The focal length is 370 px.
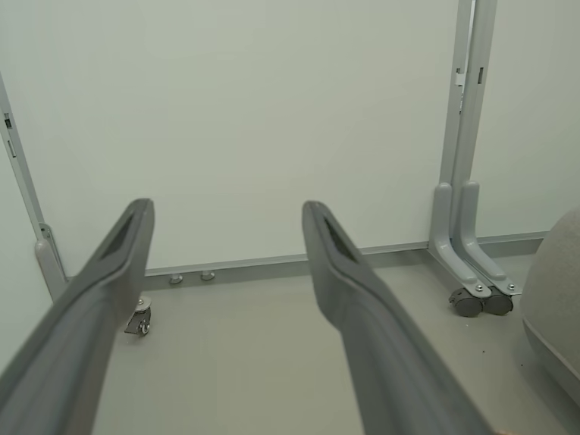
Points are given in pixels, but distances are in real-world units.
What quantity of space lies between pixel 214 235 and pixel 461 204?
59.2 cm

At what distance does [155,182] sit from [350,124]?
0.455 meters

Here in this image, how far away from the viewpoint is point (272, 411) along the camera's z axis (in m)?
0.668

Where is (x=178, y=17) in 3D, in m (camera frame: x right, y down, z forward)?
(-0.212, -0.392, 0.668)

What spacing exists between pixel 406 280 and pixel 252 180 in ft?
1.529

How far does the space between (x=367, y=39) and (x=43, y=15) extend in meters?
0.646

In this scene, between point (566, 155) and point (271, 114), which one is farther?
point (566, 155)

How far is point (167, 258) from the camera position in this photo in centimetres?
89.7

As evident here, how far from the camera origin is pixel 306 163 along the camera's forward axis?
85.9 centimetres

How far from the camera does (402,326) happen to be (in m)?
0.076

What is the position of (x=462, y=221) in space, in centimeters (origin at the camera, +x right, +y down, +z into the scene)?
(40.7, 0.8, 97.7)

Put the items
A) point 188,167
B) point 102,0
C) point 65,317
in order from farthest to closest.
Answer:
point 188,167
point 102,0
point 65,317

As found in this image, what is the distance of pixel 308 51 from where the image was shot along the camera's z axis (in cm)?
75.3

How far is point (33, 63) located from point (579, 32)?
113.8 centimetres

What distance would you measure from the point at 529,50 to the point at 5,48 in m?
1.084

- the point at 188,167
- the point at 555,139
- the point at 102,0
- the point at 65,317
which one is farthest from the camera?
the point at 555,139

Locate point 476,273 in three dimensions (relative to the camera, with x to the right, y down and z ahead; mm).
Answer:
(417, 124, 937)

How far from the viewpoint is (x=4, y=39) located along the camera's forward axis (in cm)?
60.7

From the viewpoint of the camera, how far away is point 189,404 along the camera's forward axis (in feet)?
2.203

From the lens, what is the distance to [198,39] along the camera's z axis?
0.695m

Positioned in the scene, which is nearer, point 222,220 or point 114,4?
point 114,4

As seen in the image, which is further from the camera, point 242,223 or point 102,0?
point 242,223

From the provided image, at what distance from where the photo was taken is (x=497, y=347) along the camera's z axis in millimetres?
811
